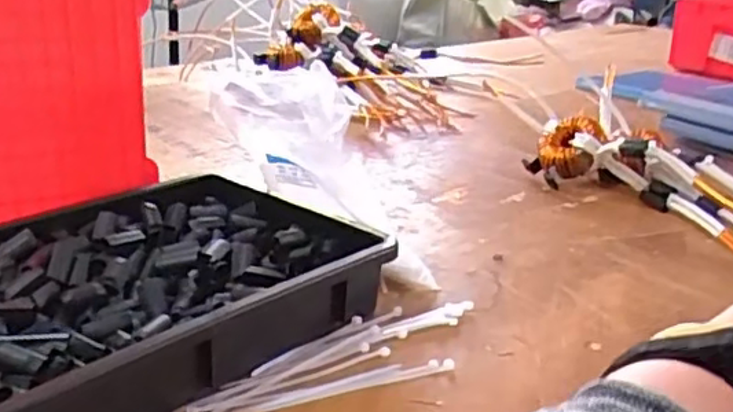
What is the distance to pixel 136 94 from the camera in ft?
2.29

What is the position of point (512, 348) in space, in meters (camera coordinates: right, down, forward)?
(0.108, 0.106, 0.567)

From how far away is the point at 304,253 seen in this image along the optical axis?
604 mm

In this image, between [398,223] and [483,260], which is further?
[398,223]

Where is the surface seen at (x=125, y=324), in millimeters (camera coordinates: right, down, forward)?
(-161, 80, 508)

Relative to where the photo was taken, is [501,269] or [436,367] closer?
[436,367]

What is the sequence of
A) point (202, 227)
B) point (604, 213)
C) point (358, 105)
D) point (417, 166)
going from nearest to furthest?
point (202, 227) < point (604, 213) < point (417, 166) < point (358, 105)

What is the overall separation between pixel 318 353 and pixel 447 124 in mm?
662

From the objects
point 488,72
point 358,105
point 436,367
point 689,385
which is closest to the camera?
point 689,385

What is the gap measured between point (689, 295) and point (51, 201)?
1.869 feet

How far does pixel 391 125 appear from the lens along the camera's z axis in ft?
3.66

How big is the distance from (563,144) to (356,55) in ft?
1.42

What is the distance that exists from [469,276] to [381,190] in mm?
224

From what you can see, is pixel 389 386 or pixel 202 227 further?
pixel 202 227

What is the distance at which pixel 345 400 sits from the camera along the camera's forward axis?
1.653ft

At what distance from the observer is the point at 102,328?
19.57 inches

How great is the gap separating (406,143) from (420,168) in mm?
110

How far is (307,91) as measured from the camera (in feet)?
2.27

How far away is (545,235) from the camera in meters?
0.77

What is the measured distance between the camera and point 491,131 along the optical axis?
1.12 meters

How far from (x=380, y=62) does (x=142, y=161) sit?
0.60m

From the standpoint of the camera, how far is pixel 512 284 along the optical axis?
66.9 centimetres

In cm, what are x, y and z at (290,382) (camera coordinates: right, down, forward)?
(-5.1, 12.0, 51.7)
